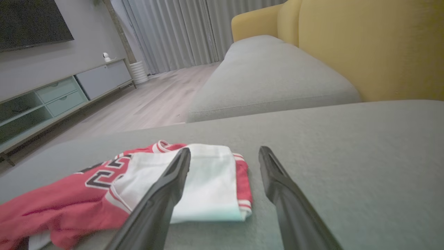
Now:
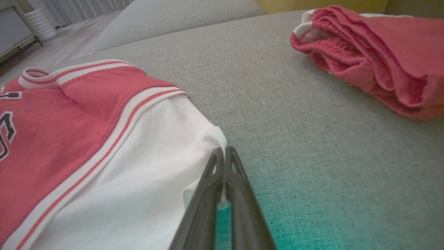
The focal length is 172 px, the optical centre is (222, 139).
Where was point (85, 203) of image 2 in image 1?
out of view
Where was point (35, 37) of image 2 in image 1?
[132, 81]
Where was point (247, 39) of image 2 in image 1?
[382, 148]
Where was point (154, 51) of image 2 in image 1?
[275, 145]
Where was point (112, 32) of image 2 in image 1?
[209, 98]
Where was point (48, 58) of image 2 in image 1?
[138, 99]
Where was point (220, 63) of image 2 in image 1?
[366, 182]
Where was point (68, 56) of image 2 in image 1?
[154, 100]
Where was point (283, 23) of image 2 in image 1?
[414, 126]
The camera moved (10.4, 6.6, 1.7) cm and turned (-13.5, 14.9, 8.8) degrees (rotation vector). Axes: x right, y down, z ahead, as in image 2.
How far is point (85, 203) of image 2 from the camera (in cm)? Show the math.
Same point in image 1: out of view, so can't triangulate
Depth by eye ≈ 9.9 cm
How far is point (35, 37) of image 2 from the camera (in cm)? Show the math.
Same point in image 1: (132, 81)
Lens distortion: too large to triangulate
Depth by eye ≈ 204.3 cm
